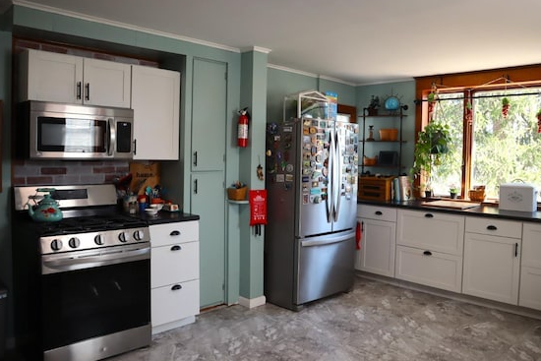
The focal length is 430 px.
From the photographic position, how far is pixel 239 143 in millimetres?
3899

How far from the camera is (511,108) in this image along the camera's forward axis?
4.48 meters

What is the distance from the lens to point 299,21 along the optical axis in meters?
3.04

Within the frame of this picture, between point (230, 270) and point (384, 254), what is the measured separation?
1.75 meters

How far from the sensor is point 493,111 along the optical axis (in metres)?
4.61

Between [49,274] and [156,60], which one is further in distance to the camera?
[156,60]

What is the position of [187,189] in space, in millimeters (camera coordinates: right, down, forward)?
(-701, 74, 3697)

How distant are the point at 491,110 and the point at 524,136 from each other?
44 centimetres

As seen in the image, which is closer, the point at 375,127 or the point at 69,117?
the point at 69,117

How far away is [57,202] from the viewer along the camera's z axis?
3.28 m

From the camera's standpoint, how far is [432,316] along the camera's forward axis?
379 centimetres

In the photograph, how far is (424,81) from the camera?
16.5ft

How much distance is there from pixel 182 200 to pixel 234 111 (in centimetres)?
94

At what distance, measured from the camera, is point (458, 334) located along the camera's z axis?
3.40 metres

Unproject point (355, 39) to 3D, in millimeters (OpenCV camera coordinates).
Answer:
(695, -1148, 3485)

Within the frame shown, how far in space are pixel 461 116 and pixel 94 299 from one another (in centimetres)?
413

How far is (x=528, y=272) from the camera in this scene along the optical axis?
3716mm

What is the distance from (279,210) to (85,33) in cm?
212

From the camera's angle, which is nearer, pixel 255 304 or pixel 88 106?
pixel 88 106

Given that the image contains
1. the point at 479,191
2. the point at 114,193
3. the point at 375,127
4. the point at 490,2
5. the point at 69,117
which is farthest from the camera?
the point at 375,127

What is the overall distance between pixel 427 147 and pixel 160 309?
3280 mm

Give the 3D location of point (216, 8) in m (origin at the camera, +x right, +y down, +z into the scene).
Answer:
(-0.35, -1.13, 2.84)

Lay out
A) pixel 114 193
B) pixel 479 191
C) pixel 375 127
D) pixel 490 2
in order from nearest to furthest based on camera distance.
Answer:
pixel 490 2
pixel 114 193
pixel 479 191
pixel 375 127
